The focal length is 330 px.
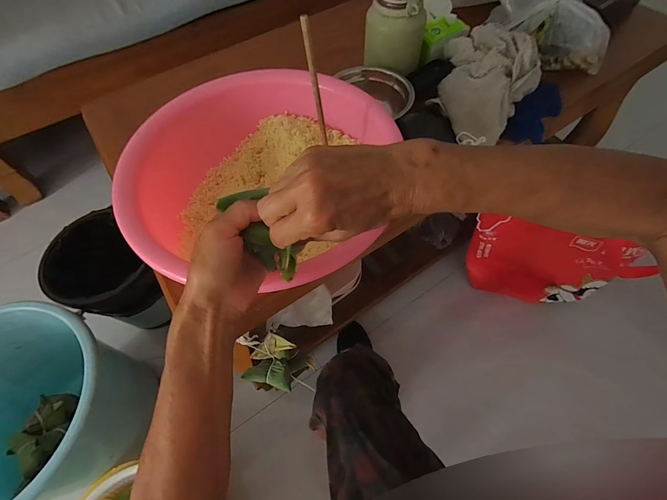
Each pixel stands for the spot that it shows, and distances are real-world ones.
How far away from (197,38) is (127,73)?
0.222 meters

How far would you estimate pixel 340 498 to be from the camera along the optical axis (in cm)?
39.7

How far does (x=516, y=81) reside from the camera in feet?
1.763

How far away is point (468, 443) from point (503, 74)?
29.97 inches

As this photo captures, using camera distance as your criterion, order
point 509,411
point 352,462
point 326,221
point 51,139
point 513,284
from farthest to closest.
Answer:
point 51,139 > point 513,284 > point 509,411 > point 352,462 > point 326,221

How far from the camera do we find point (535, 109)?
1.830 feet

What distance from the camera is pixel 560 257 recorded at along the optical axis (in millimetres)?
760

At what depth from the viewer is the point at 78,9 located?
2.994 feet

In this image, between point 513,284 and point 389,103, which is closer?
point 389,103

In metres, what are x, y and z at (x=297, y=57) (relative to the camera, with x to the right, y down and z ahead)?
(-0.082, -0.431, 0.733)

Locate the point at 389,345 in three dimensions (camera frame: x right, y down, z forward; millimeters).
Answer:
(145, 248, 852)

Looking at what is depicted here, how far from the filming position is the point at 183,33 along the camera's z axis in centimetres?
93.1

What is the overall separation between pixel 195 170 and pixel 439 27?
1.727 ft

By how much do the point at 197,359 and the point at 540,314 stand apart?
945 mm

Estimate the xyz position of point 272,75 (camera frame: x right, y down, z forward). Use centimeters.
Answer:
(-9.6, -27.5, 51.4)

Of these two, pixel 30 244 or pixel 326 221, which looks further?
pixel 30 244

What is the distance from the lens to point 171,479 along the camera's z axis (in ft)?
0.691

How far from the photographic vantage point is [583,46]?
2.042 ft

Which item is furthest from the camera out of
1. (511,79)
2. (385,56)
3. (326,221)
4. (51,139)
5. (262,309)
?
(51,139)

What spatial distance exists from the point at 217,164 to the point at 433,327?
2.136ft

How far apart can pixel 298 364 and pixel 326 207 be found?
47.1cm

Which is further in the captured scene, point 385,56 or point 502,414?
point 502,414

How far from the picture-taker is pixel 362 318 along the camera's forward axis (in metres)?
0.852
